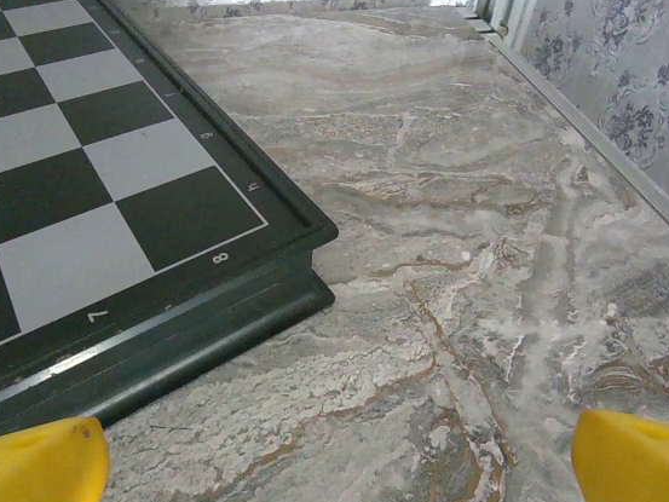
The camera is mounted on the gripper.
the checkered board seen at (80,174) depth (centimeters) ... 17.9
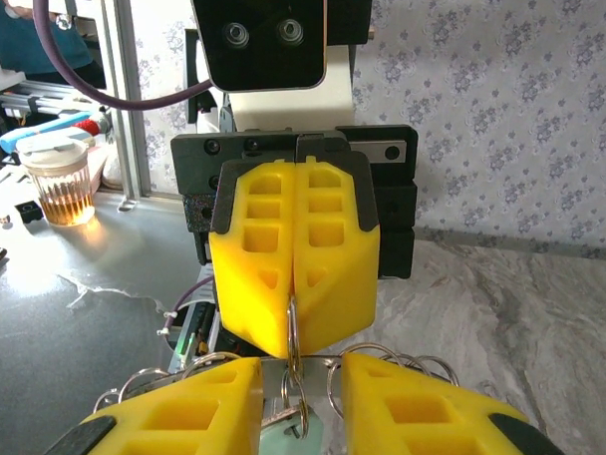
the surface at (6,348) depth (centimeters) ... 45.5
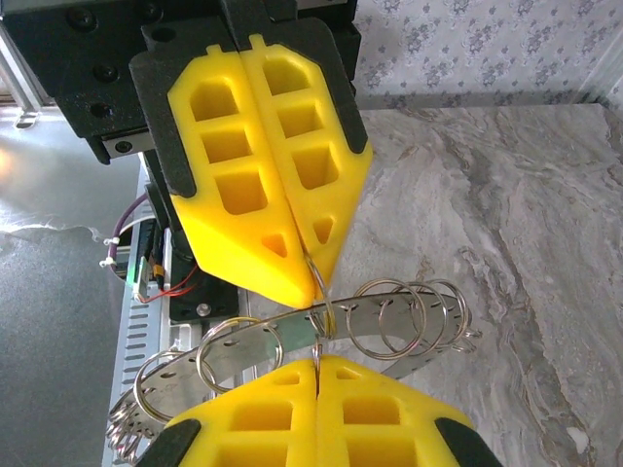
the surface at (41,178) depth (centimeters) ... 49.0
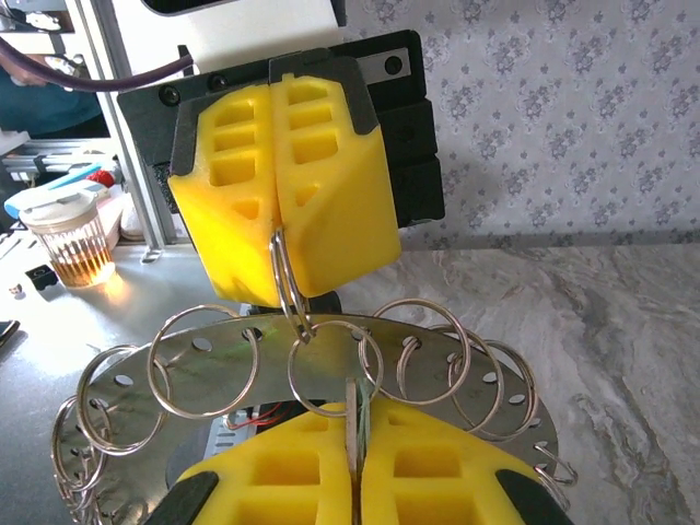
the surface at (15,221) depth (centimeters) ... 79.8
